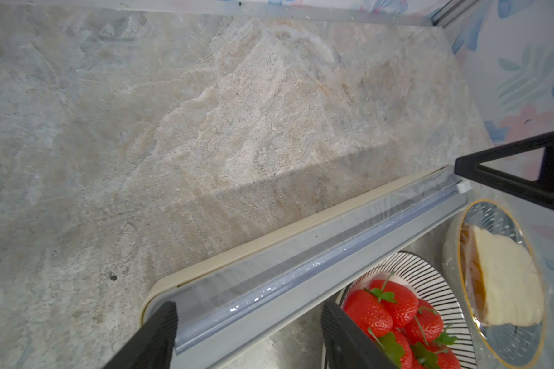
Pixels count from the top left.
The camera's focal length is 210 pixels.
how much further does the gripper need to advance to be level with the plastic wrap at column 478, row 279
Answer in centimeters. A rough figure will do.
~12 centimeters
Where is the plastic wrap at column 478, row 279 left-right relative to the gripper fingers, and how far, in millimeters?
288 millimeters right
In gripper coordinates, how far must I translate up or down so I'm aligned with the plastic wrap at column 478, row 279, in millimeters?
125 millimeters down
